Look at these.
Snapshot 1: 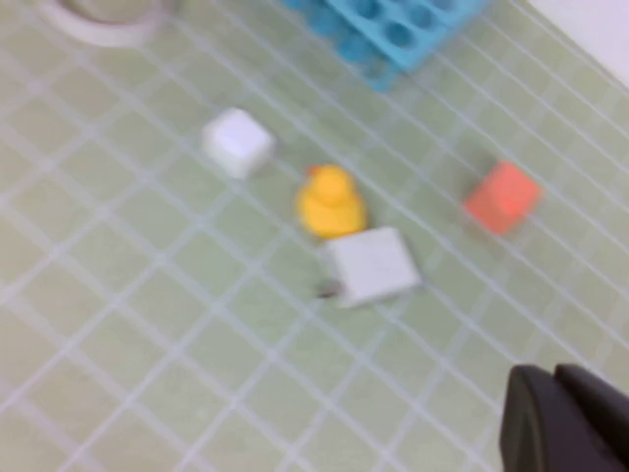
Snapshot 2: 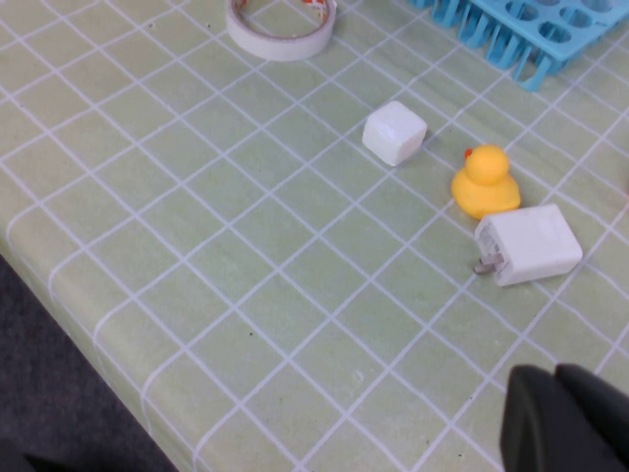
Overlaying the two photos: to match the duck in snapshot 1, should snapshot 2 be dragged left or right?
left

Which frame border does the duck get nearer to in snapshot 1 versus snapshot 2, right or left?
left

